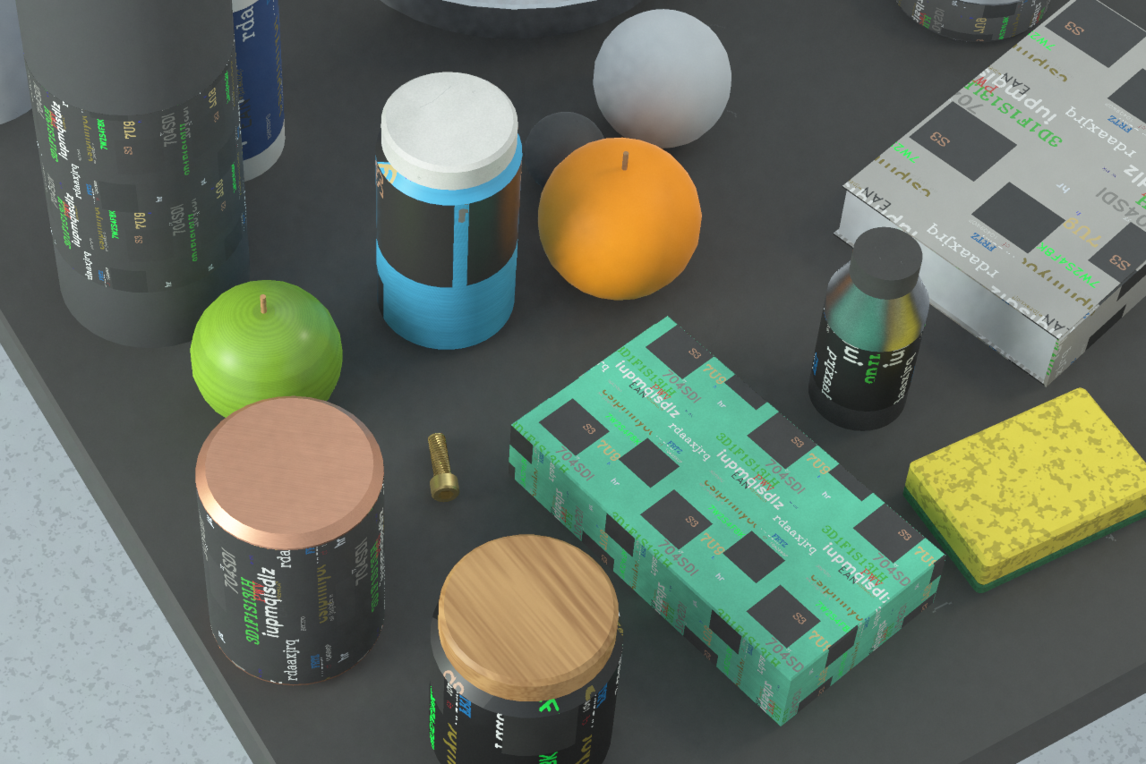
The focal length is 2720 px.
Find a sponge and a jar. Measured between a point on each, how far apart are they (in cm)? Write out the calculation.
Sponge: pixel (1029, 489), depth: about 118.7 cm
Jar: pixel (525, 656), depth: about 103.8 cm
Offset in the image plane: about 22.5 cm
Depth offset = 118.7 - 103.8 = 14.9 cm
Distance = sqrt(offset in the image plane^2 + depth offset^2) = sqrt(22.5^2 + 14.9^2) = 27.0 cm
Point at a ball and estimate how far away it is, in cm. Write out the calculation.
Pixel: (662, 78)
Edges: (597, 57), (728, 97)
Apparent span = sqrt((728 - 597)^2 + (97 - 57)^2) = 137 px
Actual span: about 6.5 cm
Distance = focal length * actual span / apparent span = 2720 * 6.5 / 137 = 129.1 cm
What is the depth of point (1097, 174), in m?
1.29
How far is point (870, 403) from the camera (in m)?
1.22
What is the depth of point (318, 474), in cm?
106.8
